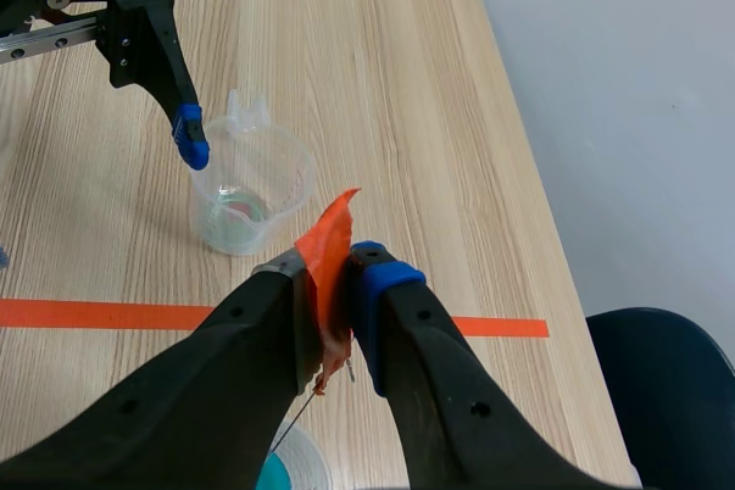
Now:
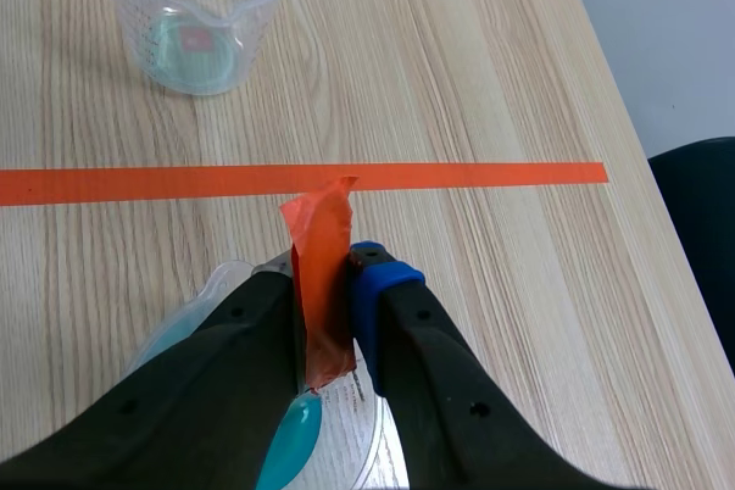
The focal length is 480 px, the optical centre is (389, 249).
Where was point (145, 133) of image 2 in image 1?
[194, 280]
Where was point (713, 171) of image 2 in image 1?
[639, 334]
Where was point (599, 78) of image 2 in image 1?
[550, 249]
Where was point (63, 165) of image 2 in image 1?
[135, 300]
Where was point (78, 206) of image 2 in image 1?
[140, 332]
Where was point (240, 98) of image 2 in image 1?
[265, 256]
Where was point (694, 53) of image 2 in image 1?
[654, 216]
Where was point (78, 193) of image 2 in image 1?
[142, 322]
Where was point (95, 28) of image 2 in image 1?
[172, 202]
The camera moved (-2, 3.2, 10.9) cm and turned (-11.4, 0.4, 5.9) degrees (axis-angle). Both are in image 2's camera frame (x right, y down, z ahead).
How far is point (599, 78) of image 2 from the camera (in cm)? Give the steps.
In image 1: (550, 249)
Lens distortion: small
Corrected for the turn = (550, 249) rotated by (11.4, -0.4, -5.9) degrees = (544, 136)
Disparity in y = 136 − 78 = 58 px
Pixels from centre = 136 − 249 = -113 px
Depth = (focal length × move down − pixels from centre × move ahead) / disparity = (480 × 3.2 − (-113) × 10.9) / 58 = (1536 − (-1231.7)) / 58 = 2767.7 / 58 = 47.7 cm
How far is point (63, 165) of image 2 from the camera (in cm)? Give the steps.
In image 1: (135, 300)
Lens distortion: small
Corrected for the turn = (135, 300) rotated by (11.4, -0.4, -5.9) degrees = (134, 230)
Disparity in x = 134 − 63 = 71 px
Pixels from centre = 134 − 389 = -255 px
Depth = (focal length × move right − pixels from centre × move ahead) / disparity = (480 × (-2) − (-255) × 10.9) / 71 = (-960 − (-2779.5)) / 71 = 1819.5 / 71 = 25.6 cm
